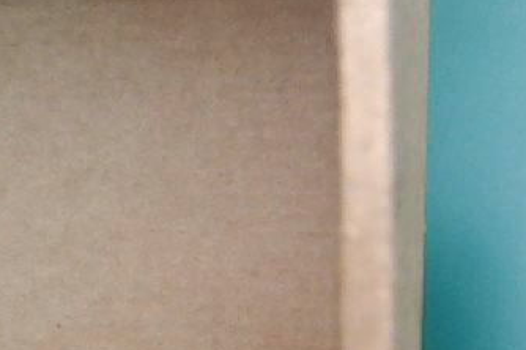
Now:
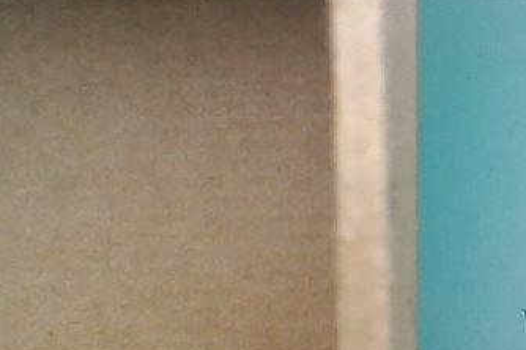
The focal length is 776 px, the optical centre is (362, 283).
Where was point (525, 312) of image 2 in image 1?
out of view
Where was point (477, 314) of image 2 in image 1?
out of view
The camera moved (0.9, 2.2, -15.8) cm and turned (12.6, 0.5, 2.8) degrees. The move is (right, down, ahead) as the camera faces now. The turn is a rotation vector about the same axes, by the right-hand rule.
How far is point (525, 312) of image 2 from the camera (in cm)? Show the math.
In image 1: out of view, so can't triangulate
Depth by eye ≈ 41.6 cm
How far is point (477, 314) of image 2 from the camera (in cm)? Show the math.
In image 1: out of view, so can't triangulate
Depth by eye ≈ 42.0 cm
